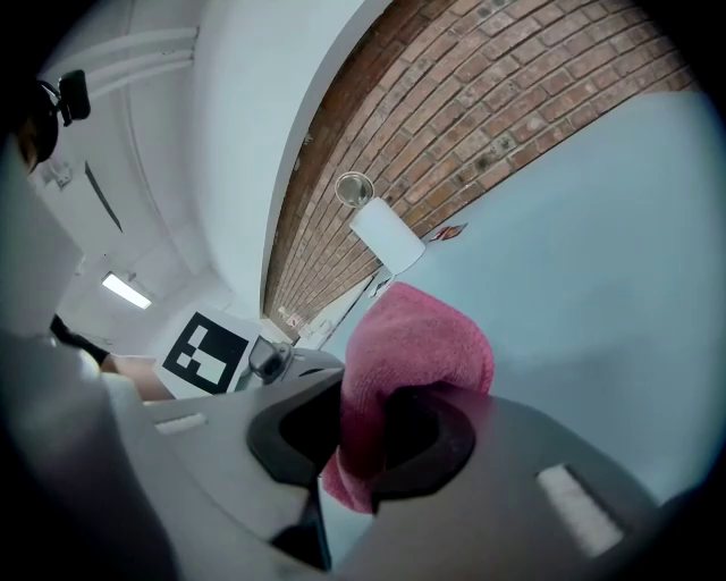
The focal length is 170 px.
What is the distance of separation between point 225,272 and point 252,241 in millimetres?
2050

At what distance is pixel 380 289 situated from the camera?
522 millimetres

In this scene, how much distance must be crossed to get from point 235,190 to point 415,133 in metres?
1.135

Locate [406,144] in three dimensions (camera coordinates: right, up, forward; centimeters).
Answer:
(13.3, 47.9, 47.9)

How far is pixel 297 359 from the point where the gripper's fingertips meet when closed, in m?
0.082

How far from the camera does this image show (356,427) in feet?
0.249

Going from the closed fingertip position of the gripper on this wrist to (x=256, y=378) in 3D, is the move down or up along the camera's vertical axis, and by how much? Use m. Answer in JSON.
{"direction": "down", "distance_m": 0.026}

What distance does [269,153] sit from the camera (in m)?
0.596

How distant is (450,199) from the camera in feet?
1.728

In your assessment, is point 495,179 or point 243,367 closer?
point 243,367

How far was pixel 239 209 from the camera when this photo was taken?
991mm

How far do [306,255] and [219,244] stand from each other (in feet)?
5.153

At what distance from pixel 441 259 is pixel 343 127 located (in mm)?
635

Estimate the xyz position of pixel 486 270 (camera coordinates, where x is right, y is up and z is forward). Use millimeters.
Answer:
(167, 20, 213)

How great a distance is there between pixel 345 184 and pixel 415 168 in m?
0.253

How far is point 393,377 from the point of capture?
7.8cm

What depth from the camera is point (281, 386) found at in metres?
0.069

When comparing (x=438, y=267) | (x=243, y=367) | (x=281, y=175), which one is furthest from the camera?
(x=281, y=175)

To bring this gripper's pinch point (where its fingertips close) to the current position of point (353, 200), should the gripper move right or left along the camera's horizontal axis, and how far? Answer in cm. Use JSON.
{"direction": "left", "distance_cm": 4.3}

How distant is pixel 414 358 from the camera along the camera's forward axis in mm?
78

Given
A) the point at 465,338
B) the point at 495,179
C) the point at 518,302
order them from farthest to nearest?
the point at 495,179, the point at 518,302, the point at 465,338

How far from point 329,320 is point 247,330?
675 millimetres

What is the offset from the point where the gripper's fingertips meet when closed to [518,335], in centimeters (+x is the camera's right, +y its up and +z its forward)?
(13.6, 1.0, 0.7)

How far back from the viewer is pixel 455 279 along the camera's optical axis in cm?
25.9

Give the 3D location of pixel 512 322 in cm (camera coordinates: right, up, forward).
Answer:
(13.3, -3.5, 12.8)

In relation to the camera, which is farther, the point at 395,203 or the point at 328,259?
the point at 328,259

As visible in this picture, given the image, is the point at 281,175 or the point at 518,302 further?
the point at 281,175
